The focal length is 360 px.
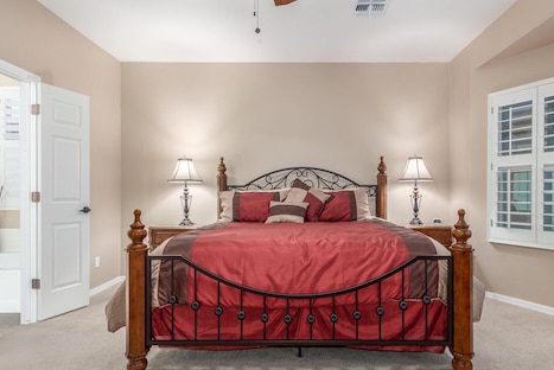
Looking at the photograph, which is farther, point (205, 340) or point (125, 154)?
point (125, 154)

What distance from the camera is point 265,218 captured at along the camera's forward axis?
3632 mm

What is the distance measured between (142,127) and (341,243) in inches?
131

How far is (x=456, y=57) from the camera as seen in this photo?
166 inches

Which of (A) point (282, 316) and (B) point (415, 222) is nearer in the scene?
(A) point (282, 316)

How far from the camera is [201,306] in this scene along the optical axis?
2.20m

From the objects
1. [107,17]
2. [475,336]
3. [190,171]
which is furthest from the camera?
[190,171]

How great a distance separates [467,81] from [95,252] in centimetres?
456

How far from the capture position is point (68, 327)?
3016mm

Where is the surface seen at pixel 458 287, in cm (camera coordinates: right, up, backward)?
(106, -60, -200)

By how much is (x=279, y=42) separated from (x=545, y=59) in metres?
2.58

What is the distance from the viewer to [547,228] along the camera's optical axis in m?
3.11

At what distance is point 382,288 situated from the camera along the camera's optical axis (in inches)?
83.9

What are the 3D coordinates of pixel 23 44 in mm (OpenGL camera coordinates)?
(-2073, 1148, -3144)

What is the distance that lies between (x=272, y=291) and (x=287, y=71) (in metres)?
3.13

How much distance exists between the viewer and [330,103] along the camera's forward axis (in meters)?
4.46

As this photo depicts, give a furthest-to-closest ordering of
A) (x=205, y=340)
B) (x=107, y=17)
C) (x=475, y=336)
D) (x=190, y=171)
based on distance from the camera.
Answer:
(x=190, y=171) > (x=107, y=17) > (x=475, y=336) > (x=205, y=340)

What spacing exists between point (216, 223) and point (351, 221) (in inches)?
52.0

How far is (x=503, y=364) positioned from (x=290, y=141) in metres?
3.15

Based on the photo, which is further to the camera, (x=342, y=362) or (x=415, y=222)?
(x=415, y=222)

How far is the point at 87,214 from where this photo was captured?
3.76 meters

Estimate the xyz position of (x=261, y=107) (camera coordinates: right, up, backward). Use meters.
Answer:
(-0.18, 0.96, -4.51)

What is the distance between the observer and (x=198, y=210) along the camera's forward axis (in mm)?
4531
